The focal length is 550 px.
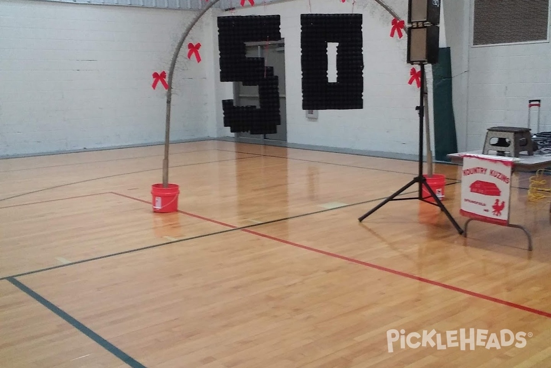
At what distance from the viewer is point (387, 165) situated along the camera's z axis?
754 centimetres

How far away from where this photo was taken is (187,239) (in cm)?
421

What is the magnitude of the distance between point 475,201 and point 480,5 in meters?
4.37

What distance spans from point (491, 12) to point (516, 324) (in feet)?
18.9

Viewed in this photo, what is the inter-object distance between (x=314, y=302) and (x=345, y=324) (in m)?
0.31

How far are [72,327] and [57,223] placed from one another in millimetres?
2337

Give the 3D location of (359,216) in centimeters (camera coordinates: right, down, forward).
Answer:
(72, 28, 475)

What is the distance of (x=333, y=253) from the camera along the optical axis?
377cm

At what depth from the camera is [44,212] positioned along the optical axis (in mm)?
5223

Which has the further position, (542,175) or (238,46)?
(542,175)

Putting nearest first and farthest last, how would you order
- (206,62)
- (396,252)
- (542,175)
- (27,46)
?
(396,252)
(542,175)
(27,46)
(206,62)

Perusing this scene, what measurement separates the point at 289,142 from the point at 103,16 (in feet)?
13.5

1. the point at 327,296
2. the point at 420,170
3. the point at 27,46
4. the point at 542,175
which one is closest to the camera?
the point at 327,296

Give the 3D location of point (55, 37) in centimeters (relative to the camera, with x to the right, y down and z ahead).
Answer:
(-381, -253, 958)

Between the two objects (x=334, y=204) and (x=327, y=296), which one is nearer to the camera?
(x=327, y=296)

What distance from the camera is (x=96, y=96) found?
10.2 meters

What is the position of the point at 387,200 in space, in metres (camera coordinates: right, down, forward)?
(0.92, 0.14, 4.53)

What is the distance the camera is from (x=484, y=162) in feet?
12.9

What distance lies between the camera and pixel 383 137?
8781mm

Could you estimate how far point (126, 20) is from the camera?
408 inches

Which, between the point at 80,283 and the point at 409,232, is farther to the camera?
the point at 409,232

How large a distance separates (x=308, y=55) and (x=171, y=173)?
3.35m

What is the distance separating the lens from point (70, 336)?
2.58 meters
